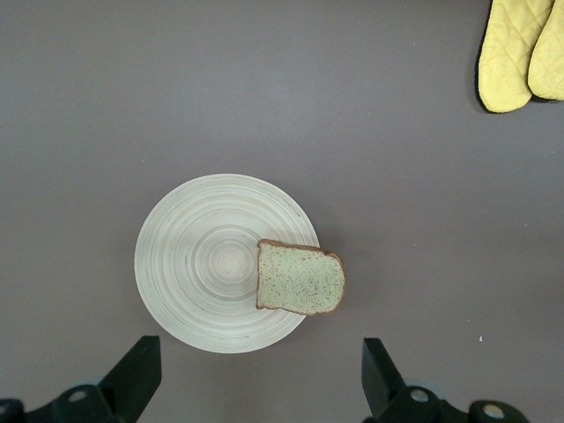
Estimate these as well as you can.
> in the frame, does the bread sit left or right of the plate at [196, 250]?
right
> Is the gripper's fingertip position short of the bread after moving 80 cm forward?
no
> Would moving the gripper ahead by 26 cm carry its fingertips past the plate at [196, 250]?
no
